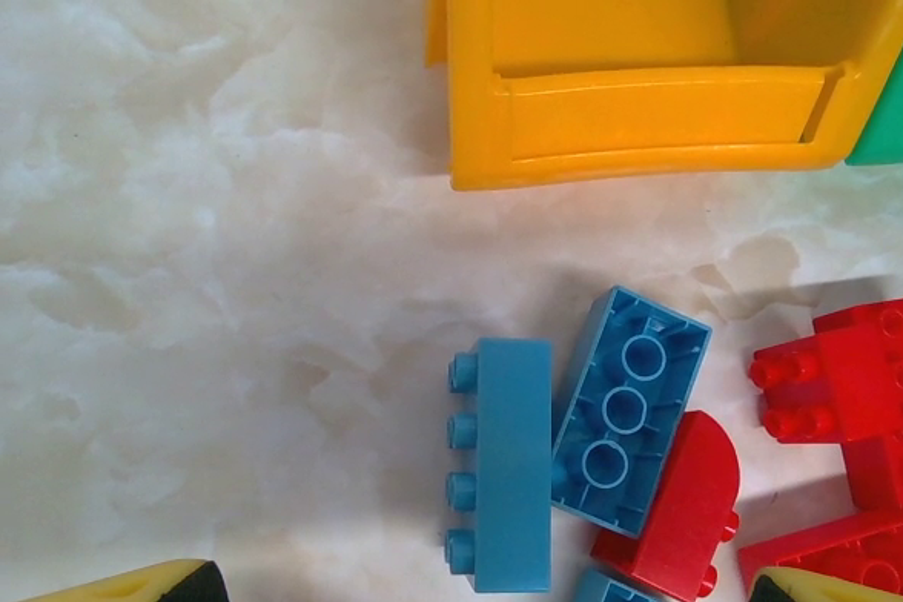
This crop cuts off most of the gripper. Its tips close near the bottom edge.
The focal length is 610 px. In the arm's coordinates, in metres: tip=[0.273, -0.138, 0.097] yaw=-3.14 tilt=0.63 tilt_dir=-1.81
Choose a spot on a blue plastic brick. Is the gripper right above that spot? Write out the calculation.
Blue plastic brick: pixel (624, 390)
Where the gripper would land: (438, 543)
Error right in the picture ~ 0.050 m
Error up in the picture ~ 0.041 m
Picture right, in the arm's axes = (cos(yaw), sin(yaw)) = (cos(-3.14), sin(-3.14)) = (-1.000, -0.002)
Picture up, in the arm's axes = (-sin(yaw), cos(yaw)) = (0.002, -1.000)
Move = error right * picture right + error up * picture up = 0.050 * (-1.000, -0.002) + 0.041 * (0.002, -1.000) = (-0.050, -0.041) m
New position = tip + move = (0.273, -0.138) + (-0.050, -0.041) = (0.223, -0.179) m
Distance to move = sqrt((-0.050)**2 + (-0.041)**2) = 0.065 m
Lined up (within 0.02 m)? 0.065 >= 0.02, so no
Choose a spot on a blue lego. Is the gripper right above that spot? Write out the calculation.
Blue lego: pixel (501, 492)
Where the gripper would land: (438, 543)
Error right in the picture ~ 0.014 m
Error up in the picture ~ 0.014 m
Picture right, in the arm's axes = (cos(yaw), sin(yaw)) = (cos(-3.14), sin(-3.14)) = (-1.000, -0.002)
Picture up, in the arm's axes = (-sin(yaw), cos(yaw)) = (0.002, -1.000)
Move = error right * picture right + error up * picture up = 0.014 * (-1.000, -0.002) + 0.014 * (0.002, -1.000) = (-0.014, -0.014) m
New position = tip + move = (0.273, -0.138) + (-0.014, -0.014) = (0.259, -0.152) m
Distance to move = sqrt((-0.014)**2 + (-0.014)**2) = 0.01980 m
Lined up (within 0.02 m)? 0.01980 < 0.02, so yes
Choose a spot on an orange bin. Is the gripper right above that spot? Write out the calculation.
Orange bin: pixel (570, 88)
Where the gripper would land: (438, 543)
Error right in the picture ~ 0.028 m
Error up in the picture ~ 0.115 m
Picture right, in the arm's axes = (cos(yaw), sin(yaw)) = (cos(-3.14), sin(-3.14)) = (-1.000, -0.002)
Picture up, in the arm's axes = (-sin(yaw), cos(yaw)) = (0.002, -1.000)
Move = error right * picture right + error up * picture up = 0.028 * (-1.000, -0.002) + 0.115 * (0.002, -1.000) = (-0.028, -0.115) m
New position = tip + move = (0.273, -0.138) + (-0.028, -0.115) = (0.245, -0.253) m
Distance to move = sqrt((-0.028)**2 + (-0.115)**2) = 0.118 m
Lined up (within 0.02 m)? 0.118 >= 0.02, so no
